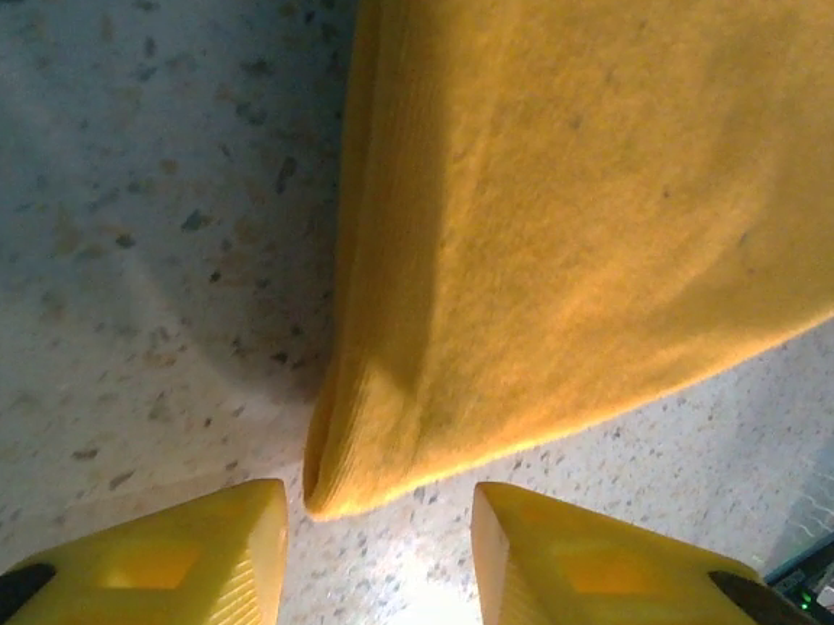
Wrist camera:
TCP lateral offset to the yellow cloth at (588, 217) - Right 3.3 centimeters
the yellow cloth depth - 8.9 centimeters
